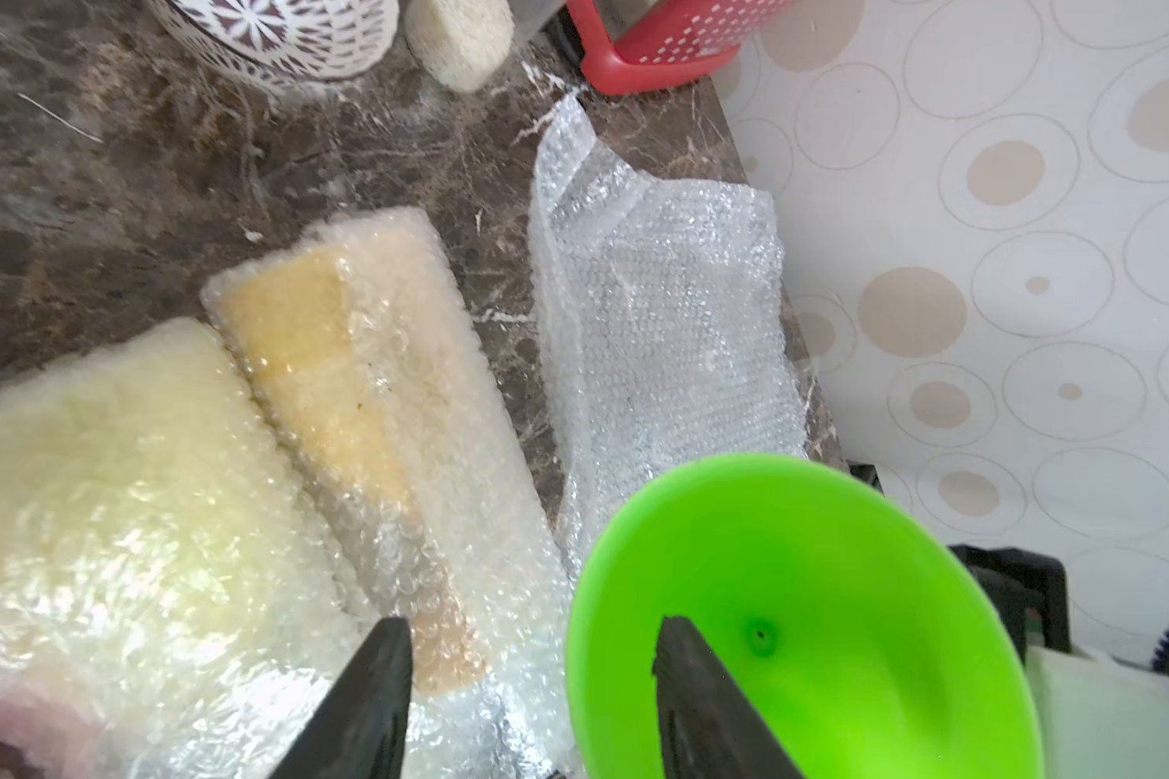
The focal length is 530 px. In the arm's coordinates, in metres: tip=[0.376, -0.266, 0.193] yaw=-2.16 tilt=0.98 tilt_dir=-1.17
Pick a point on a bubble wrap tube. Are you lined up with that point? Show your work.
Bubble wrap tube: pixel (79, 550)
Going straight down, the gripper lands at: (331, 588)
Gap right in the picture ≈ -0.067 m
Gap up in the picture ≈ 0.014 m
Picture right, in the arm's axes = (cos(yaw), sin(yaw)) = (cos(-2.16), sin(-2.16)) = (-0.556, -0.831)
Picture up, in the arm's axes = (-sin(yaw), cos(yaw)) = (0.831, -0.556)
Move = gap right × picture right + gap up × picture up = -0.067 × (-0.556, -0.831) + 0.014 × (0.831, -0.556) = (0.049, 0.048) m
Goal = tip + move = (0.376, -0.266) + (0.049, 0.048) = (0.425, -0.218) m
Length of the move = √(0.049² + 0.048²) = 0.069 m
Lined up (within 0.02 m)? 0.069 ≥ 0.02, so no
